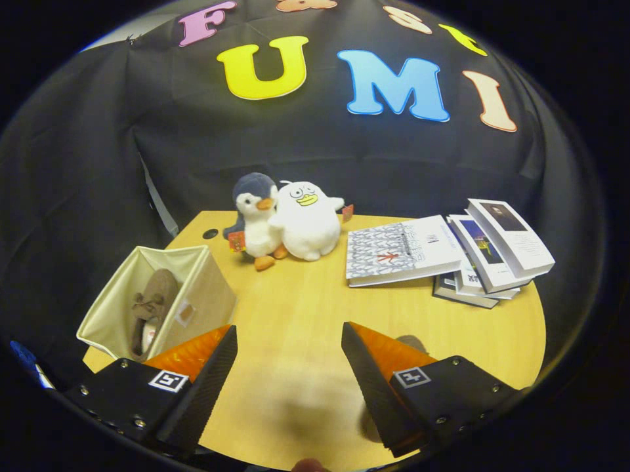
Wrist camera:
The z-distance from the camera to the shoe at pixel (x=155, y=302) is 28.2 centimetres.
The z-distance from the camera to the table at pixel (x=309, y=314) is 38.5 centimetres.
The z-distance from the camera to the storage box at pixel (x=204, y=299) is 28.9 centimetres.
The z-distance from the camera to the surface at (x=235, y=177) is 75.6 centimetres.
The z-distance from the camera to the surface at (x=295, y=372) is 28.4 centimetres.
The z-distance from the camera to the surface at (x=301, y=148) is 67.0 centimetres.
